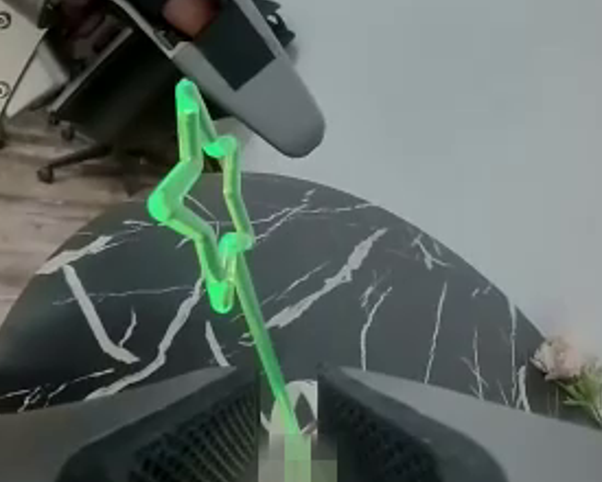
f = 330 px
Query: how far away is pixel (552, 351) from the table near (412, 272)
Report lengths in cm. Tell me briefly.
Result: The 3D distance between the table near (412, 272) and pixel (552, 351) comes to 29.1 centimeters.
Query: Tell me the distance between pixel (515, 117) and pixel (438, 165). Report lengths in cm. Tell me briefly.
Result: The distance separating pixel (515, 117) and pixel (438, 165) is roughly 22.4 centimeters.
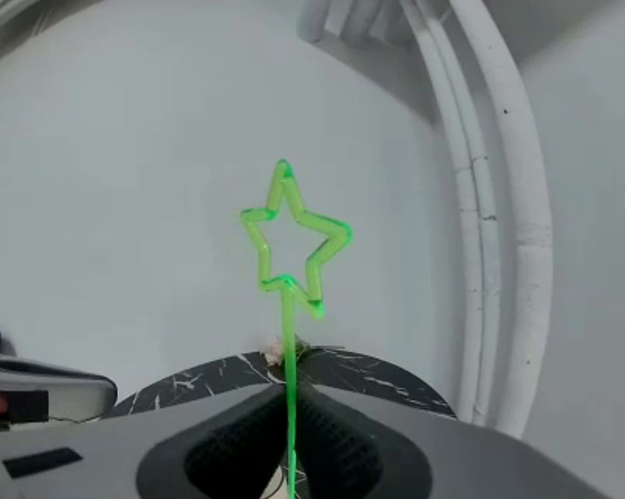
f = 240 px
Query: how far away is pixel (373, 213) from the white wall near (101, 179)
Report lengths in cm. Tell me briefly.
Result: The 3D distance between the white wall near (101, 179) and pixel (373, 213) comes to 113.1 centimeters.
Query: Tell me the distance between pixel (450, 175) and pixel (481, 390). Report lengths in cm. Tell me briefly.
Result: The distance separating pixel (450, 175) and pixel (481, 390) is roughly 90.6 centimeters.
